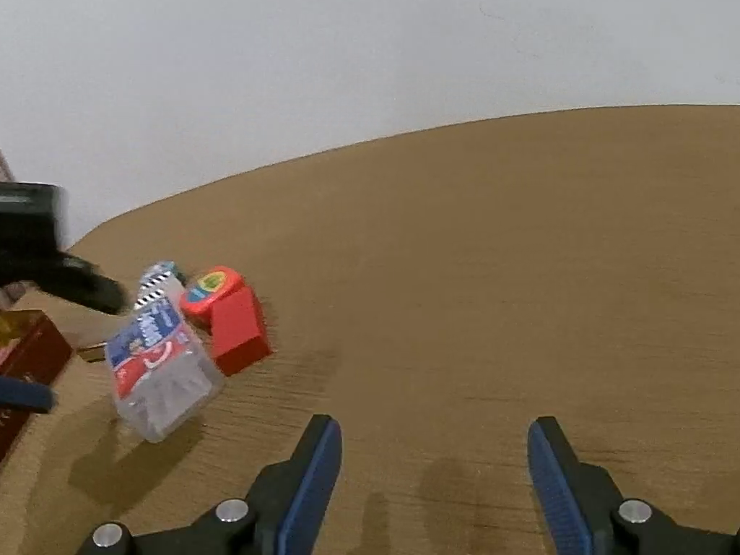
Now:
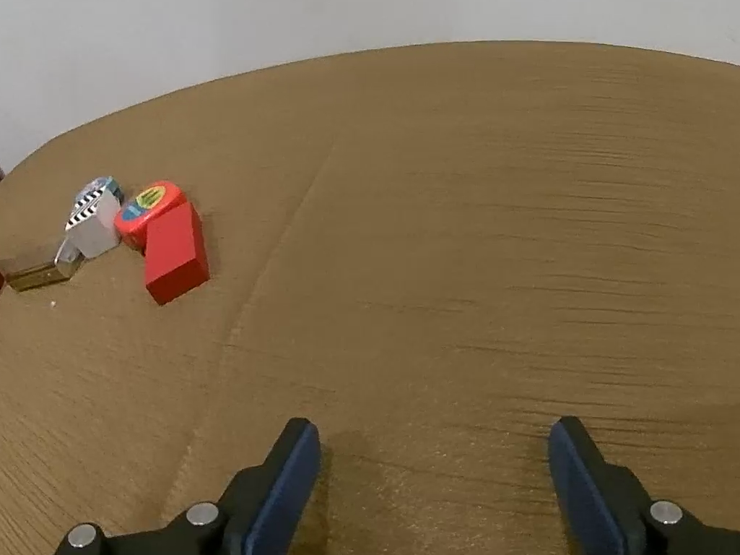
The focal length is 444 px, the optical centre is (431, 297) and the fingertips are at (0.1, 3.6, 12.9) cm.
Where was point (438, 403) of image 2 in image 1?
[462, 445]
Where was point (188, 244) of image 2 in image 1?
[251, 323]
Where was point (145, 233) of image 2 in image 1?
[210, 314]
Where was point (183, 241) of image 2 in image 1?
[246, 320]
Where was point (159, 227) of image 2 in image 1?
[223, 308]
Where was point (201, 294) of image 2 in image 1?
[263, 366]
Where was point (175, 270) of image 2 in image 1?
[240, 346]
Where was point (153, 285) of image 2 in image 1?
[220, 359]
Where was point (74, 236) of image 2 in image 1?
[142, 315]
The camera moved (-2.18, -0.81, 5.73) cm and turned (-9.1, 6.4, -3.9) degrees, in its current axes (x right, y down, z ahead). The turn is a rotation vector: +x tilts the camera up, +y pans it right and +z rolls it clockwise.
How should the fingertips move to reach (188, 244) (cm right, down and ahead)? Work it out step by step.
Match in image 1: (251, 323)
Lens distortion: too large to triangulate
Estimated depth ≈ 19.0 cm
Right of the camera ≈ -11.7 cm
Down from the camera ≈ -2.6 cm
Offset = (right, down, depth) − fingertips = (-11.7, -2.6, 19.0) − (0.1, 3.6, 12.9) = (-11.8, -6.2, 6.1) cm
Would closing now pinch that exact spot? no
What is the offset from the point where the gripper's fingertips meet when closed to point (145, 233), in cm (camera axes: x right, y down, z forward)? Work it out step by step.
Match in image 1: (210, 314)
Lens distortion: too large to triangulate
Estimated depth ≈ 21.1 cm
Right of the camera ≈ -16.2 cm
Down from the camera ≈ -3.6 cm
Offset = (right, down, depth) − fingertips = (-16.2, -3.6, 21.1) − (0.1, 3.6, 12.9) = (-16.3, -7.2, 8.2) cm
Would closing now pinch that exact spot? no
